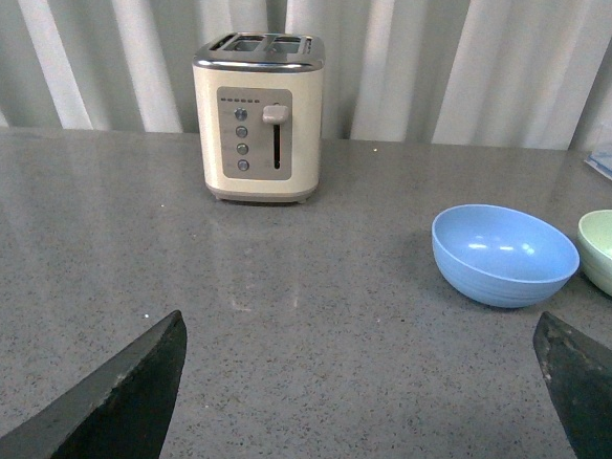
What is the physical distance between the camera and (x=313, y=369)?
0.32 meters

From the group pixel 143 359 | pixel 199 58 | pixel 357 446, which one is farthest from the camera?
pixel 199 58

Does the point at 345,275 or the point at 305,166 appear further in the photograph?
the point at 305,166

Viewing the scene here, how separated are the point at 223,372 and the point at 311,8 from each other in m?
0.57

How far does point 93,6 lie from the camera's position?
70.0cm

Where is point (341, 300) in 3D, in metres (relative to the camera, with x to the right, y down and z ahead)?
(0.034, 0.067, 0.394)

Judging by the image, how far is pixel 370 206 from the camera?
0.56m

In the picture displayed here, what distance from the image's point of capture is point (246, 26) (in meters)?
0.68

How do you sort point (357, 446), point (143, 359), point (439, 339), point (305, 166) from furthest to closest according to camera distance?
1. point (305, 166)
2. point (439, 339)
3. point (357, 446)
4. point (143, 359)

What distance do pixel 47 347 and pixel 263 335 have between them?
0.17 metres

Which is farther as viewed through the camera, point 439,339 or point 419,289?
point 419,289

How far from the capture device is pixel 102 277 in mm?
420

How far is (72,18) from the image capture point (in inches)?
27.40

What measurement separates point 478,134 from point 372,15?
29.7 cm

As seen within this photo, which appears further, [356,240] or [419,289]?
[356,240]

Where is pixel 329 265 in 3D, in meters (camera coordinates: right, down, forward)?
(0.025, 0.038, 0.443)

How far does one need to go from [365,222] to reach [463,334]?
7.98 inches

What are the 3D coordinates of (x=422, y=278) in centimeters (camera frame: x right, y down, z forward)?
(12.0, 5.0, 42.4)

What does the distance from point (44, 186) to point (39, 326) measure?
31.1 centimetres

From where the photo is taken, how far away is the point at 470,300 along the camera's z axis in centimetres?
39.6

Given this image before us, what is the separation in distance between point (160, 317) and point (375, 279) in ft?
0.68

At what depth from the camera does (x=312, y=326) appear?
0.36 metres

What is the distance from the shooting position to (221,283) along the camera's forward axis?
0.41m
